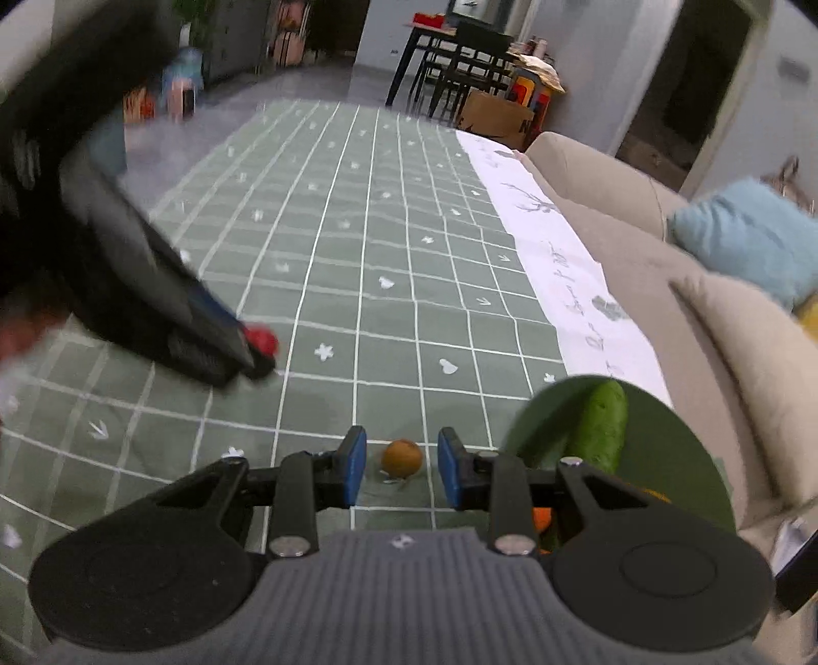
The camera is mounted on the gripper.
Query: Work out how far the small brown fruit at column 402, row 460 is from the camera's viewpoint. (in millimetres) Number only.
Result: 221
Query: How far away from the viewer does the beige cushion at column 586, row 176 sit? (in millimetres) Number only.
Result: 796
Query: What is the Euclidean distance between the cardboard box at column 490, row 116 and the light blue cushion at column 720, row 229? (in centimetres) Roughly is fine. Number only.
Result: 191
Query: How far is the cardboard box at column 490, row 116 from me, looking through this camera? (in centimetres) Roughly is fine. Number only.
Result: 216
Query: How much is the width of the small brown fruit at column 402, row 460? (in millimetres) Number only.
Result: 24
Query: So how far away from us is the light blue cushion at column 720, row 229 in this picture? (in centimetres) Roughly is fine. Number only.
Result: 71
